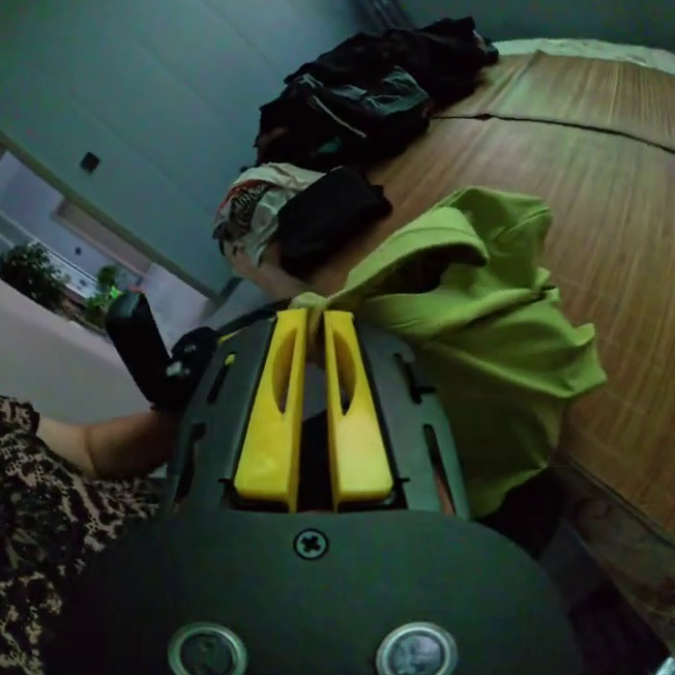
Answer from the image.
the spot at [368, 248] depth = 66.0 cm
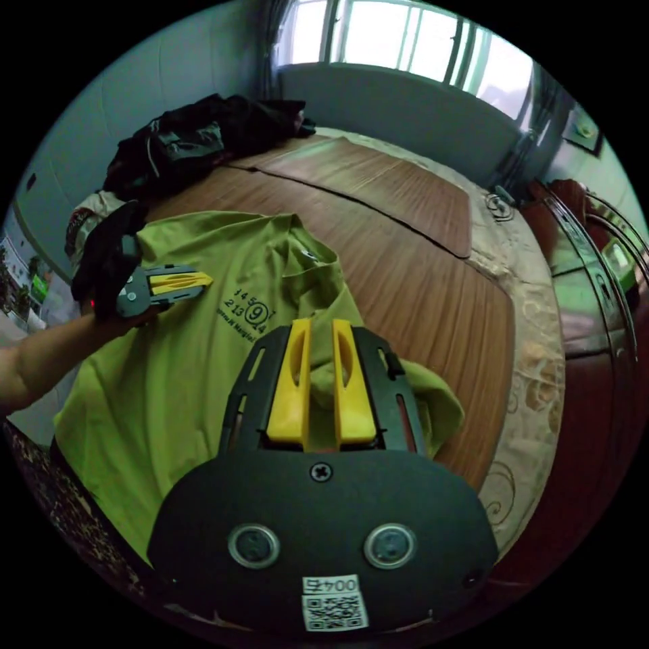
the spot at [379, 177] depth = 51.0 cm
